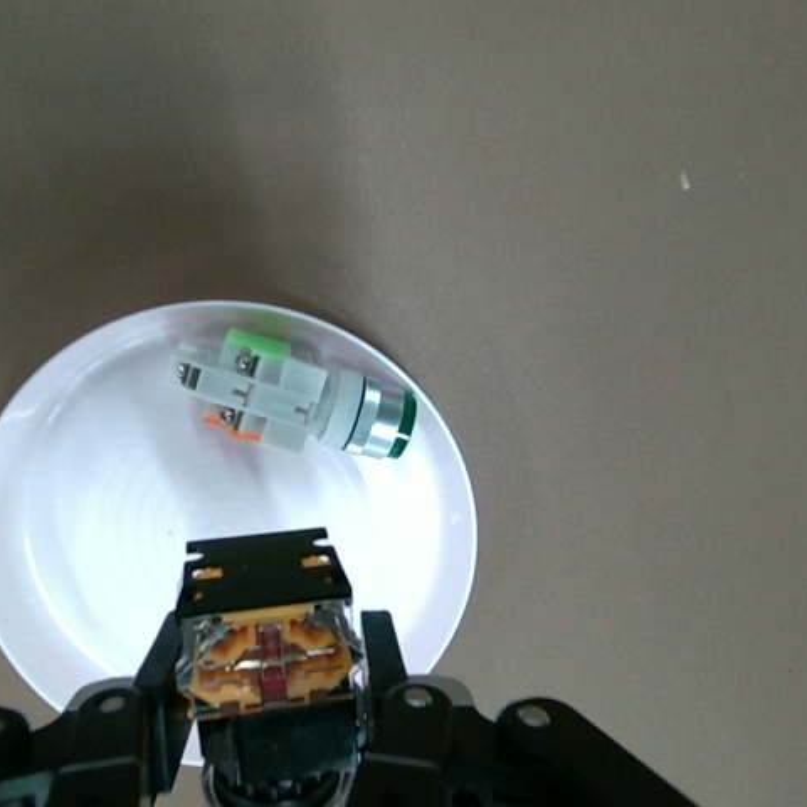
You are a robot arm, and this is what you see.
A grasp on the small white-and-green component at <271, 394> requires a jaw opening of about 3.2 centimetres.
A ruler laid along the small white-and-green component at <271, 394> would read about 7.9 centimetres.
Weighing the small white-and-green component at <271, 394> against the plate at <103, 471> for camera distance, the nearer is the small white-and-green component.
